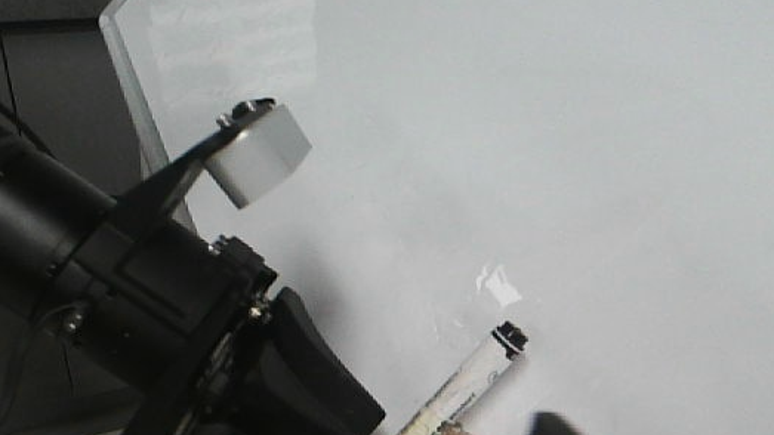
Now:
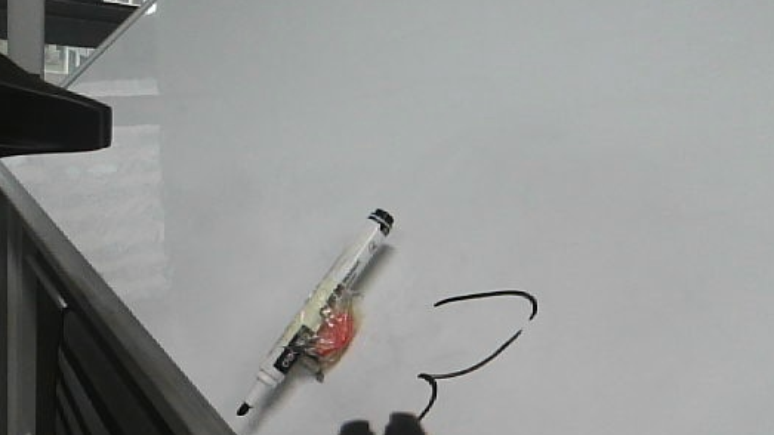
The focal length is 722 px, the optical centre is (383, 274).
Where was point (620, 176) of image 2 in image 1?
out of view
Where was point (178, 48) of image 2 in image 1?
out of view
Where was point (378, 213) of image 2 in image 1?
[505, 329]
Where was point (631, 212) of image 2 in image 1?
out of view
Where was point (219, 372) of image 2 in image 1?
out of view
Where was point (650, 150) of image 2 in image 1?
out of view
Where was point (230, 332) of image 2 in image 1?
hidden
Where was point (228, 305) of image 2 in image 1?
hidden
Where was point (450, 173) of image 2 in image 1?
[617, 269]
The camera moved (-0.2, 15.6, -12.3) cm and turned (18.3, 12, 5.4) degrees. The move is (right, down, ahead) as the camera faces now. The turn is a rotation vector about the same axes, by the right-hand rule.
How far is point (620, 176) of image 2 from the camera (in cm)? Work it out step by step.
In image 1: out of view, so can't triangulate
Depth by eye ~ 37.6 cm
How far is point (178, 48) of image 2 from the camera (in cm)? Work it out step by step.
In image 1: out of view, so can't triangulate
Depth by eye ~ 76.4 cm
